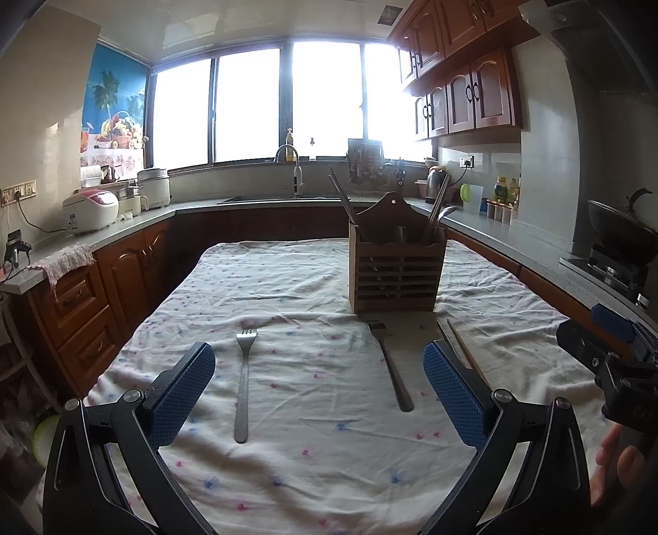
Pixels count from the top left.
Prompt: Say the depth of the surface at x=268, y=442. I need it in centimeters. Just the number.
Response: 18

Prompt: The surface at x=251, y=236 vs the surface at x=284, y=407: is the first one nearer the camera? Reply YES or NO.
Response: NO

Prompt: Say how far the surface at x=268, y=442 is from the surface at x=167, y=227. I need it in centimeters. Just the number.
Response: 143

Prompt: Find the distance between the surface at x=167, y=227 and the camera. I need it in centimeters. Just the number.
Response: 128

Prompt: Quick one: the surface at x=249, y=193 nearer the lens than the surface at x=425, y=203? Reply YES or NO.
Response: NO

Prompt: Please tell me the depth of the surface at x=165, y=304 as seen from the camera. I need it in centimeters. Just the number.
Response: 41

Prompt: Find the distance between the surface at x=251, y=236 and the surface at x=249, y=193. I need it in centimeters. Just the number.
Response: 62

